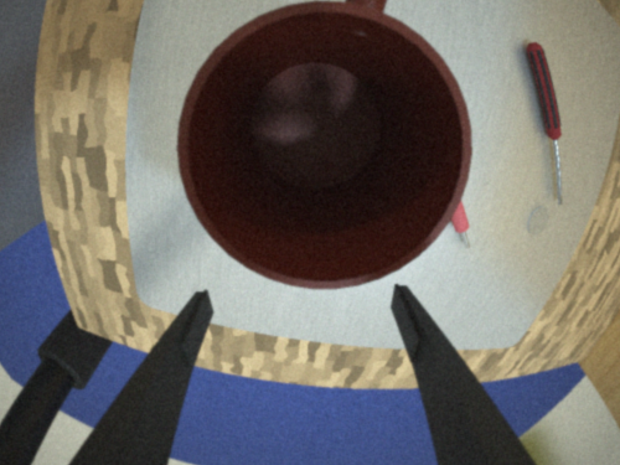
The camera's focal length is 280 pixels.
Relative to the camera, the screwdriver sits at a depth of 0.123 m.
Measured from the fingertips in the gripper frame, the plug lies 0.105 m right, 0.004 m up and 0.066 m forward.
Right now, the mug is 0.090 m from the gripper tips.
